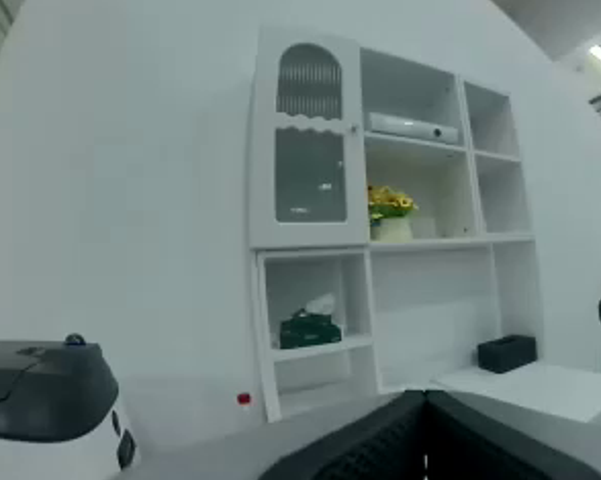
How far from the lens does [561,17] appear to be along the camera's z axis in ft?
8.424

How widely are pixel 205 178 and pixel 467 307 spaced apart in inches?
41.75

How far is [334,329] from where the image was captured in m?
0.795

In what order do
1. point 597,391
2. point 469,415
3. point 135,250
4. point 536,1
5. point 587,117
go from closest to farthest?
1. point 469,415
2. point 597,391
3. point 135,250
4. point 587,117
5. point 536,1

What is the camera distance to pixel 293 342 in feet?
2.575

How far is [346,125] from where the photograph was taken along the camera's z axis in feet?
2.739

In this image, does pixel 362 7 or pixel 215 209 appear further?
pixel 362 7

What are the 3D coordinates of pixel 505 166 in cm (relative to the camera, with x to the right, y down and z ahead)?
(77.5, -30.1, 99.5)

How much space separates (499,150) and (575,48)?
3.977 meters

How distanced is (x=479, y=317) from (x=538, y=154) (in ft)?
3.168

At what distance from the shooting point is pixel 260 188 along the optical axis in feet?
2.539

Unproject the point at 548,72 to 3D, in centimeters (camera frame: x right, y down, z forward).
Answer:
(152.8, -116.4, 142.5)

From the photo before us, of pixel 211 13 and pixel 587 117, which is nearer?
pixel 211 13

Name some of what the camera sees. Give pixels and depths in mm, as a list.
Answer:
- tissue pack [307, 325]: 793 mm

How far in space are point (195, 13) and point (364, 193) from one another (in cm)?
98.4

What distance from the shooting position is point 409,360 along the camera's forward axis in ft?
3.352

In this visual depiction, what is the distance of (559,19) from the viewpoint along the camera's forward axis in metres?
2.597

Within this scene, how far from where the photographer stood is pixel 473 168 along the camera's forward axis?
0.906 meters
